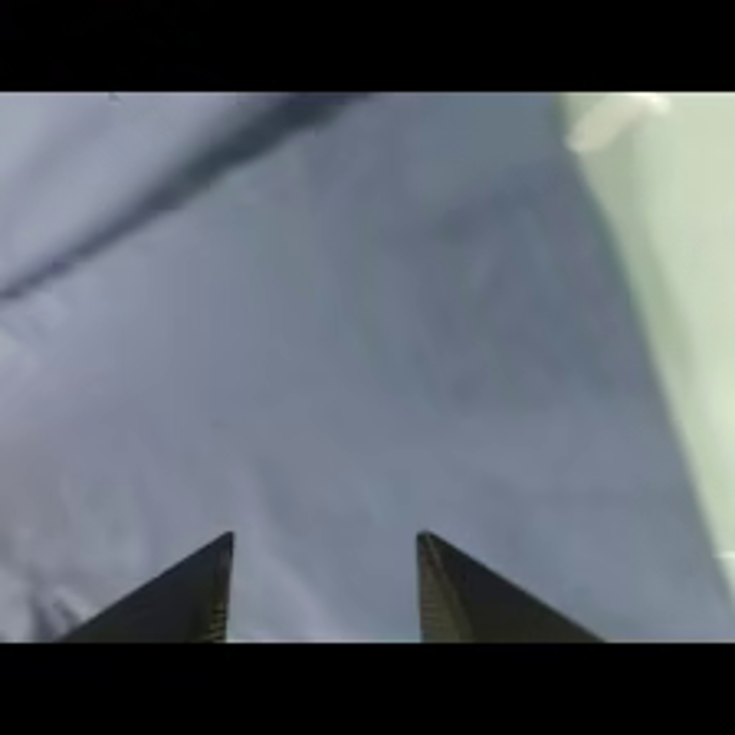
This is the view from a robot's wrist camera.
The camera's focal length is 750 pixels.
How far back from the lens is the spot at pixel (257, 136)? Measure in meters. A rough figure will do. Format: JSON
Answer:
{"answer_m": 0.27}
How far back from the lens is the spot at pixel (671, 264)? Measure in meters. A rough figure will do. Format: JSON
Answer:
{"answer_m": 0.19}
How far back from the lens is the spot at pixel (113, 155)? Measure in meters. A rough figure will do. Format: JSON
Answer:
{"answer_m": 0.34}
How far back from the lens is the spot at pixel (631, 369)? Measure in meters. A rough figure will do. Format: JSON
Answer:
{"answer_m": 0.20}
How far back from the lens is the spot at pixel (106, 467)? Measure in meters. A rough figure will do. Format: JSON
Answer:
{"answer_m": 0.42}
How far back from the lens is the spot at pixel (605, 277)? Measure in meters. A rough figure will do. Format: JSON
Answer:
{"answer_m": 0.20}
